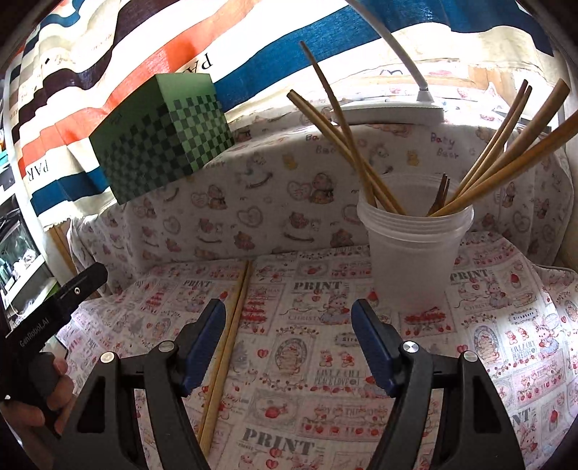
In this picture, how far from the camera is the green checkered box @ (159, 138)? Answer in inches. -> 8 inches
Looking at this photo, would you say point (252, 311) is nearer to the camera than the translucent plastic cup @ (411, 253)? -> no
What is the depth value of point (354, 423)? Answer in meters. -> 0.11 meters
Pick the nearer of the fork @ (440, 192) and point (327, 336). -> the fork @ (440, 192)
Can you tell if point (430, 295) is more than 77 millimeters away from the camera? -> yes
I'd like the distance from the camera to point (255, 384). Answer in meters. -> 0.16 meters
